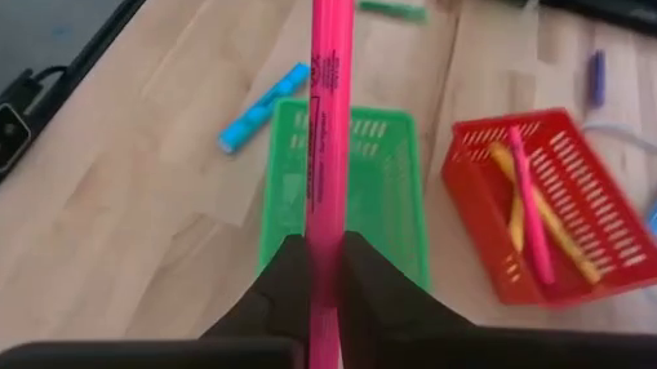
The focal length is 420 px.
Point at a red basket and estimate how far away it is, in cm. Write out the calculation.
Position in the image: (573, 182)
Edges: (475, 243), (610, 178)
Size in the image = √((610 - 475)² + (243 - 178)²) = 150 px
Physical size ≈ 11.6 cm
Depth = focal length × physical size / size in the image = 420 × 11.6 / 150 = 32.5 cm
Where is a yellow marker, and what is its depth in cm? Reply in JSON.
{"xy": [502, 158], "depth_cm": 36.4}
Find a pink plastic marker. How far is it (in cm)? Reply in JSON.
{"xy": [333, 16], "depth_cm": 9.0}
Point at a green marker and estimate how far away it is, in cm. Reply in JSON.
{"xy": [402, 10], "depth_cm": 48.0}
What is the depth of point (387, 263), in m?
0.084
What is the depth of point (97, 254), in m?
0.318
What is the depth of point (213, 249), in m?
0.329
